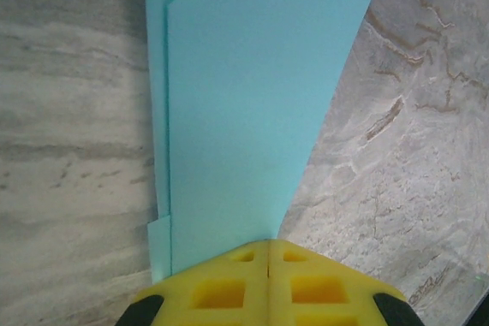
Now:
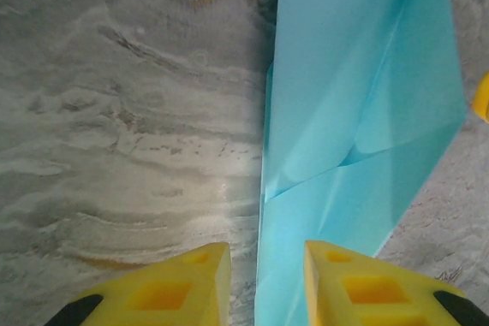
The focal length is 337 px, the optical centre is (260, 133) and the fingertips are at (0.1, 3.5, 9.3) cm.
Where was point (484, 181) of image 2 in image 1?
[470, 169]
